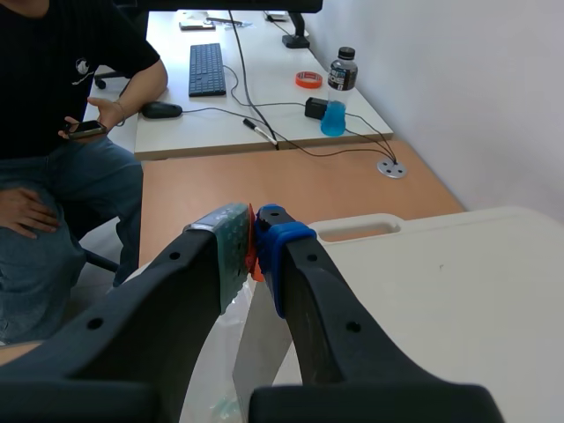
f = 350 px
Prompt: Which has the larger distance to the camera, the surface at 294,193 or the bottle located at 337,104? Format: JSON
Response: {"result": "bottle located at 337,104"}

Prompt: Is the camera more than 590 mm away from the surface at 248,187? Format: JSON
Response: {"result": true}

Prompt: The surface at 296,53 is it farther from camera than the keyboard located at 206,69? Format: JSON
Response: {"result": true}

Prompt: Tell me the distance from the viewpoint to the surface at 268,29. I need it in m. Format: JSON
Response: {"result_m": 1.511}

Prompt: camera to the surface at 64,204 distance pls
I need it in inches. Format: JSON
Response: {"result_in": 40.3}

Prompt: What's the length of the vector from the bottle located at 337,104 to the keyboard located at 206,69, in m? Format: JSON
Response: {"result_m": 0.511}

